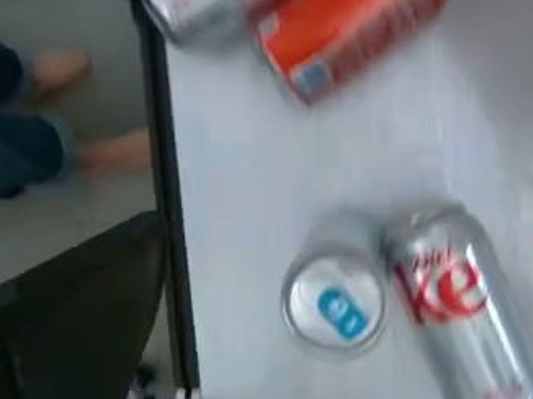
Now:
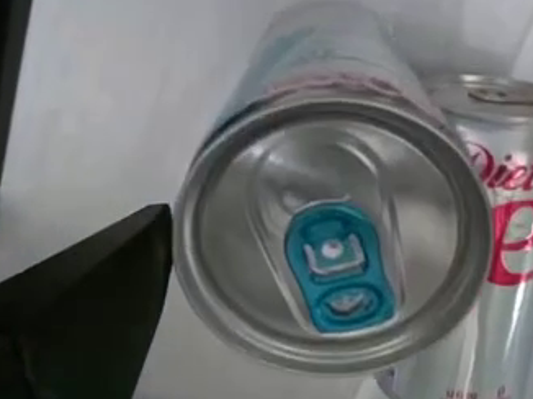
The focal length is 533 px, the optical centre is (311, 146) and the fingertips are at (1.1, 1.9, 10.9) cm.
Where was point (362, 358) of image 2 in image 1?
[364, 348]
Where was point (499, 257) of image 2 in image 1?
[459, 301]
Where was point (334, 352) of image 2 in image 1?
[355, 349]
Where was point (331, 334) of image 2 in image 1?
[351, 342]
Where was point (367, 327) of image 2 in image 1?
[361, 335]
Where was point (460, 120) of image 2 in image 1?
[405, 241]
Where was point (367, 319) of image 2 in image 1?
[359, 329]
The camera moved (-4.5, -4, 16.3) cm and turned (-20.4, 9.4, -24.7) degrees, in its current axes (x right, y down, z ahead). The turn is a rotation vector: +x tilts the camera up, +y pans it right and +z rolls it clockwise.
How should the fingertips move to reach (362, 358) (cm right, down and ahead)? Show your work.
Same point in image 1: (364, 348)
Lens distortion: small
Corrected for the turn = (364, 348) rotated by (20.4, -9.4, 24.7) degrees = (233, 140)
Shift in y = 140 - 358 = -218 px
Pixels from centre = 140 - 146 = -6 px
Depth = (focal length * move down - pixels from centre * move ahead) / shift = (533 * (-4) - (-6) * 16.3) / (-218) = (-2132 - (-97.8)) / (-218) = -2034.2 / (-218) = 9.3 cm
Right of the camera = (x - centre x) * depth / focal length = (362 - 311) * 9.3 / 533 = 0.9 cm
Down from the camera = (y - centre y) * depth / focal length = (358 - 146) * 9.3 / 533 = 3.7 cm
From the fingertips = (right, down, depth) - fingertips = (0.9, 3.7, 9.3) - (1.1, 1.9, 10.9) = (-0.2, 1.8, -1.6) cm
Is that point where the fingertips would close? maybe
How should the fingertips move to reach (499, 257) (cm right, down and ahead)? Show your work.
Same point in image 1: (459, 301)
Lens distortion: small
Corrected for the turn = (459, 301) rotated by (20.4, -9.4, 24.7) degrees = (332, 137)
Shift in x = 332 - 499 = -167 px
Pixels from centre = 332 - 311 = 21 px
Depth = (focal length * move right - pixels from centre * move ahead) / shift = (533 * (-4.5) - 21 * 16.3) / (-167) = (-2398.5 - 342.3) / (-167) = -2740.8 / (-167) = 16.4 cm
Right of the camera = (x - centre x) * depth / focal length = (499 - 311) * 16.4 / 533 = 5.8 cm
Down from the camera = (y - centre y) * depth / focal length = (257 - 146) * 16.4 / 533 = 3.4 cm
From the fingertips = (right, down, depth) - fingertips = (5.8, 3.4, 16.4) - (1.1, 1.9, 10.9) = (4.7, 1.5, 5.5) cm
Is that point where the fingertips would close? no
